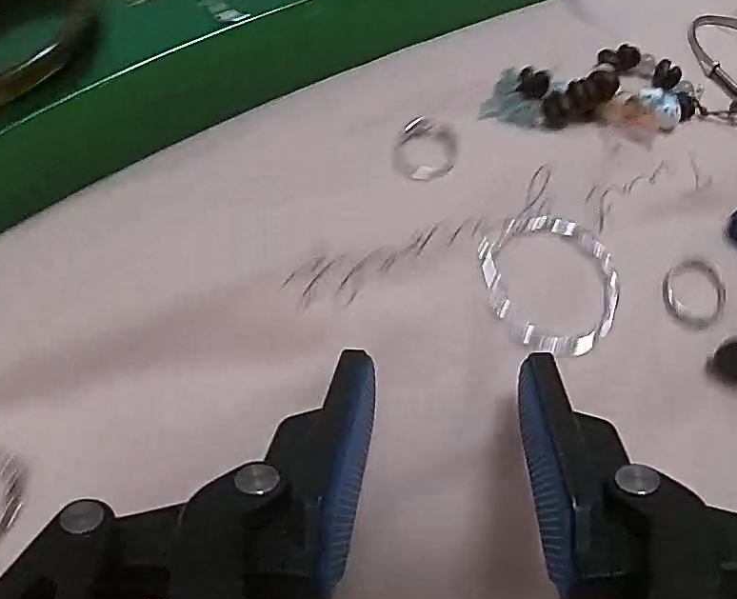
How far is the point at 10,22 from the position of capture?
192 millimetres

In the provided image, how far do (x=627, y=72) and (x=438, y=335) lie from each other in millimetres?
123

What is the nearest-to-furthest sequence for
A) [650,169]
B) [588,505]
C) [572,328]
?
1. [588,505]
2. [572,328]
3. [650,169]

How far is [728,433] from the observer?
0.433ft

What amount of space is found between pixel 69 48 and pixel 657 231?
20.8 cm

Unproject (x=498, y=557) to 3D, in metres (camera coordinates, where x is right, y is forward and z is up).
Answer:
(0.027, 0.121, -0.059)

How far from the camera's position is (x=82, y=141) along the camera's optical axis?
146mm

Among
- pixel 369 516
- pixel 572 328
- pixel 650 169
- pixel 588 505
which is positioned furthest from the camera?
pixel 650 169

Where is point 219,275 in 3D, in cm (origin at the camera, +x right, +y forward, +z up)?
(-3.8, 14.7, 0.5)

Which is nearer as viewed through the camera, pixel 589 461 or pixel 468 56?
pixel 589 461

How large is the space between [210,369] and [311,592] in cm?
7.5

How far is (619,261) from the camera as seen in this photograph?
0.153 m

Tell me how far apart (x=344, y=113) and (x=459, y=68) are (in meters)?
0.044

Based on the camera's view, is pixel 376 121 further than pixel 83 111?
Yes

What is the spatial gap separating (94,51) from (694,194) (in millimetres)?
215

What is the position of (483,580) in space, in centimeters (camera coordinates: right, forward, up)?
(2.3, 11.8, -6.3)

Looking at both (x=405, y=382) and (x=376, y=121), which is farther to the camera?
(x=376, y=121)

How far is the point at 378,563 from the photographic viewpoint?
120 millimetres

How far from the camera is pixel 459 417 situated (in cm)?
13.5

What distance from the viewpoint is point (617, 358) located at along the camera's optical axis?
14.2 cm

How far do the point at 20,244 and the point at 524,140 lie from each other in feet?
0.507

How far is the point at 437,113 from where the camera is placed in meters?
0.173

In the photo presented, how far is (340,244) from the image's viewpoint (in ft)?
0.499
